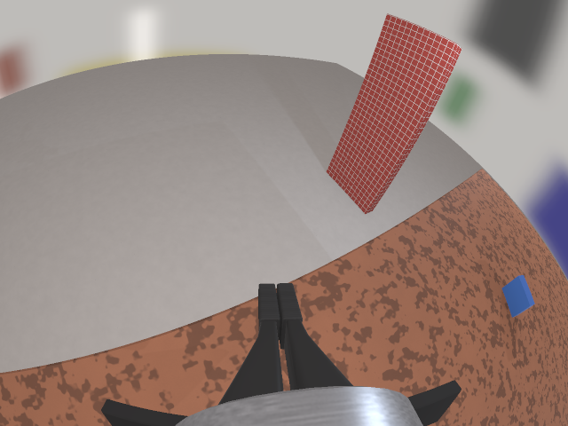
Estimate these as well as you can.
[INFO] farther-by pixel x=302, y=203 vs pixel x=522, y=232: 122.2 cm
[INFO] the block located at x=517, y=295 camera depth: 20.5 cm
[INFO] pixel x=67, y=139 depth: 145.6 cm
